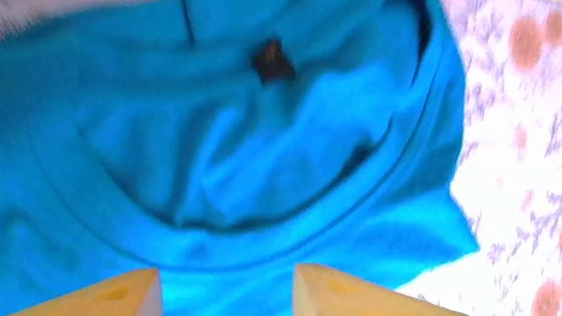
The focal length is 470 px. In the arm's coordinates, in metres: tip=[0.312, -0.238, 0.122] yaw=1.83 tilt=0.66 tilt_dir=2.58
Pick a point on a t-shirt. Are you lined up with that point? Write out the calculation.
T-shirt: at (258, 123)
Spot straight below the gripper: (127, 224)
Error right in the picture ≈ 0.049 m
Error up in the picture ≈ 0.030 m
Picture right, in the arm's axes = (cos(yaw), sin(yaw)) = (cos(1.83), sin(1.83)) = (-0.256, 0.967)
Picture up, in the arm's axes = (-sin(yaw), cos(yaw)) = (-0.967, -0.256)
Move = error right × picture right + error up × picture up = 0.049 × (-0.256, 0.967) + 0.030 × (-0.967, -0.256) = (-0.042, 0.040) m
Target = tip + move = (0.312, -0.238) + (-0.042, 0.040) = (0.270, -0.198) m
Length of the move = √((-0.042)² + 0.040²) = 0.058 m
Lined up (within 0.02 m)? 0.058 ≥ 0.02, so no
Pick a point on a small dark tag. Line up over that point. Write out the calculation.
Small dark tag: at (271, 64)
Spot straight below the gripper: (127, 224)
Error right in the picture ≈ 0.058 m
Error up in the picture ≈ 0.053 m
Picture right, in the arm's axes = (cos(yaw), sin(yaw)) = (cos(1.83), sin(1.83)) = (-0.256, 0.967)
Picture up, in the arm's axes = (-sin(yaw), cos(yaw)) = (-0.967, -0.256)
Move = error right × picture right + error up × picture up = 0.058 × (-0.256, 0.967) + 0.053 × (-0.967, -0.256) = (-0.066, 0.043) m
Target = tip + move = (0.312, -0.238) + (-0.066, 0.043) = (0.246, -0.195) m
Length of the move = √((-0.066)² + 0.043²) = 0.079 m
Already lined up (within 0.02 m)? 0.079 ≥ 0.02, so no
